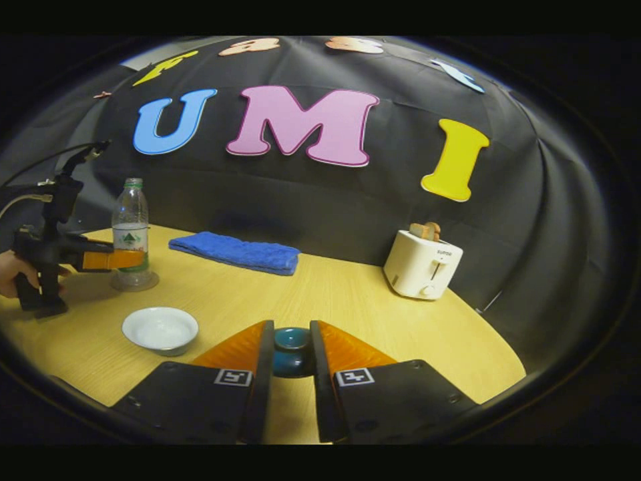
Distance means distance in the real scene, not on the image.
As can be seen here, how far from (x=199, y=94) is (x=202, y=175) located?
341 mm

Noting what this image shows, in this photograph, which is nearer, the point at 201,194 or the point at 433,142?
the point at 433,142

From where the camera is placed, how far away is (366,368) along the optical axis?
74 millimetres

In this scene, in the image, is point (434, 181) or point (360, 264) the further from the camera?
point (360, 264)

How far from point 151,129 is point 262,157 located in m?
0.492

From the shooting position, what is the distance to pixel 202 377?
0.057 meters

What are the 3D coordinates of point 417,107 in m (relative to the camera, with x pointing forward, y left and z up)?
(0.463, -0.301, 0.434)

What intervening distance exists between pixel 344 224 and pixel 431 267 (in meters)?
0.287

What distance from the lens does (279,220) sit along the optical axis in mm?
618

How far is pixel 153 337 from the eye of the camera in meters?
0.155

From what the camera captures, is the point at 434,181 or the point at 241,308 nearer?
the point at 241,308

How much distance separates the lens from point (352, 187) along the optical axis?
1.865 ft

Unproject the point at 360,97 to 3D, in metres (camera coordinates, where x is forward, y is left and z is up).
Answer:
(0.469, -0.131, 0.452)

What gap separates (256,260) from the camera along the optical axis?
1.580 feet

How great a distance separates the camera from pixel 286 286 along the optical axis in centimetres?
41.9

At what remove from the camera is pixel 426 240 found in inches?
18.27

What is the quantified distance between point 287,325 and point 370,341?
127 millimetres
